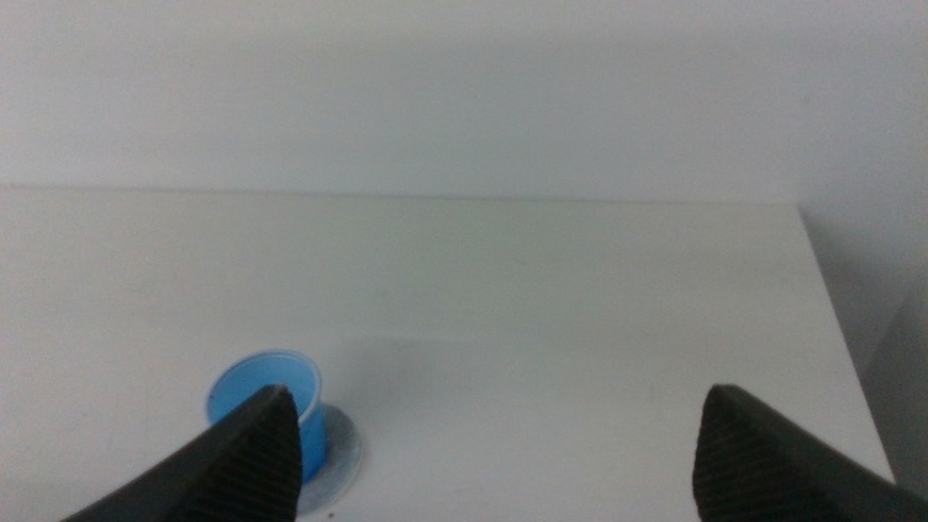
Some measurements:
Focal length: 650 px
(1) Estimate how much forward motion is left before the fingertips draw level with the cup at pixel (279, 367). Measure in mm.
Solution: Approx. 278mm
(2) gripper to the cup at pixel (279, 367): go left or go right?
Solution: Left
